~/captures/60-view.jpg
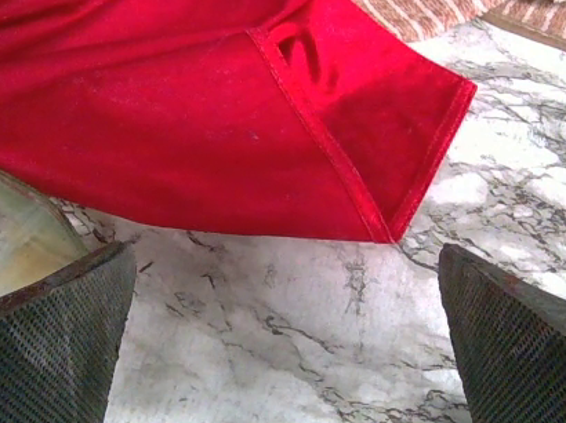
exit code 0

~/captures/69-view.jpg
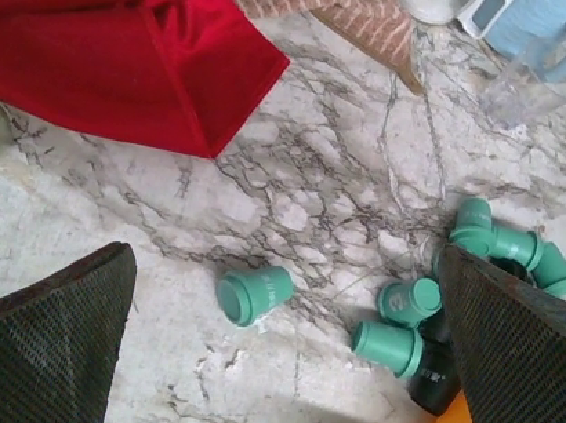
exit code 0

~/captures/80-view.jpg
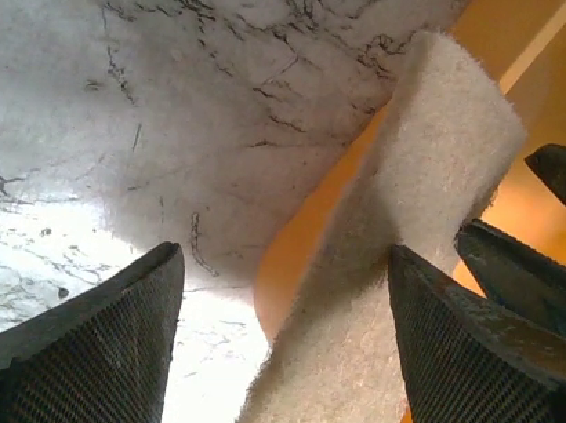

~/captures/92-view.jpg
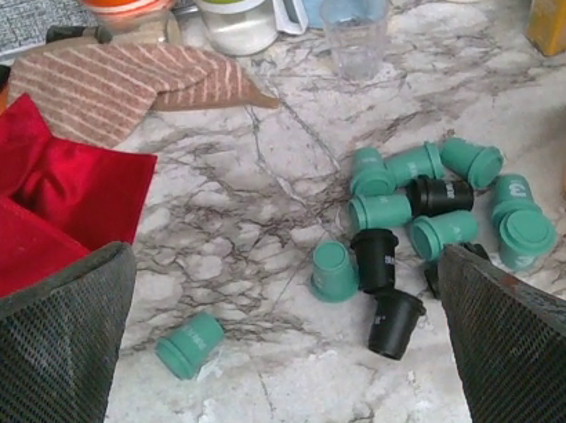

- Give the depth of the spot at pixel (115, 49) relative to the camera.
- 20.5 inches
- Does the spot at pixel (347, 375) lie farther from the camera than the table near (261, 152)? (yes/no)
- No
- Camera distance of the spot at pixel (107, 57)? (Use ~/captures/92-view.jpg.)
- 20.3 inches
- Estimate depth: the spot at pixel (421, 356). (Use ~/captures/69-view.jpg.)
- 15.3 inches
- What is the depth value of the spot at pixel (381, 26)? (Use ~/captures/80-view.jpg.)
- 8.5 inches
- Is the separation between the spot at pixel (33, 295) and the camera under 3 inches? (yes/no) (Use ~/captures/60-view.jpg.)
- No
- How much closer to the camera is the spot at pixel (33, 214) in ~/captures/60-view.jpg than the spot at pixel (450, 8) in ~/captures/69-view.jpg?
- 11.9 inches
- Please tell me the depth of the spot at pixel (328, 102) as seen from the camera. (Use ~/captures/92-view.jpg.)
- 20.4 inches
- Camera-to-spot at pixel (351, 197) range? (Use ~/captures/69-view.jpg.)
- 16.7 inches
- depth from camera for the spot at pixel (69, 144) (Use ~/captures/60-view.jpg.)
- 8.1 inches
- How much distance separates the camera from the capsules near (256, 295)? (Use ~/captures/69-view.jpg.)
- 13.4 inches
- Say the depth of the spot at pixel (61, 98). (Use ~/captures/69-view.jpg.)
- 13.0 inches
